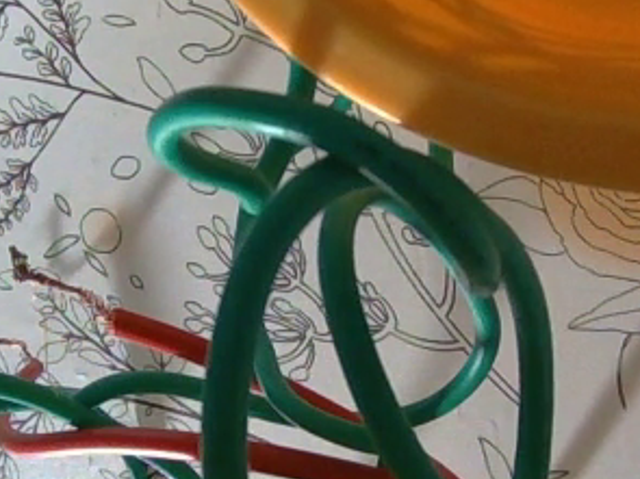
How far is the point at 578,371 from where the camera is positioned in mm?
136

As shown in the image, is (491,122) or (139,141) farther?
(139,141)

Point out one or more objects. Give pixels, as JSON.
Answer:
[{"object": "green cable", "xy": [252, 341]}]

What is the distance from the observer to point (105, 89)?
150mm

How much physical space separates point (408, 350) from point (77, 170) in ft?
0.227

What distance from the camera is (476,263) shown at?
0.067 metres

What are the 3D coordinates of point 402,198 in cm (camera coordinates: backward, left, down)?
(-6.4, -0.6, -0.3)

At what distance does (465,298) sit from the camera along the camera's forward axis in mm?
138

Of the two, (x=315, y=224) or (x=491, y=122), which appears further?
(x=315, y=224)

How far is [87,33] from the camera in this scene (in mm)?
149

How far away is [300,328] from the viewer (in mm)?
149

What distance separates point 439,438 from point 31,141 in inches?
3.63

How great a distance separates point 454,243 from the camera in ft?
0.216

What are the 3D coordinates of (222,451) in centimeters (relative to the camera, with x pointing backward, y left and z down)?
(-6.0, 0.7, 1.5)

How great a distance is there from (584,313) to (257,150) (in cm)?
5.8

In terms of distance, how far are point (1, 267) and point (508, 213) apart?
100mm

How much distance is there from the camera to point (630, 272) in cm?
13.0

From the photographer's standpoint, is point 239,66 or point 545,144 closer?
point 545,144
